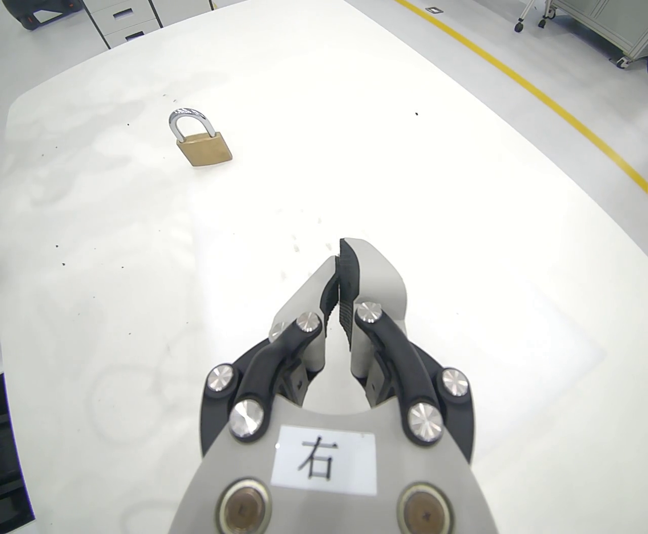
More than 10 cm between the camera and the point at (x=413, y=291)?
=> yes
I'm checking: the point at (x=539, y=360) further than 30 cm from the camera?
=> no
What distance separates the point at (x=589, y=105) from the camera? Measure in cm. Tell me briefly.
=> Looks like 146.3 cm.
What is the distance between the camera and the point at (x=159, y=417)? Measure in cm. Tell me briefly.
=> 17.2 cm, roughly.
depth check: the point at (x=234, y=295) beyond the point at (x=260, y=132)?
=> no
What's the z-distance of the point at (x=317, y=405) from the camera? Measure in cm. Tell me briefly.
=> 17.3 cm from the camera.
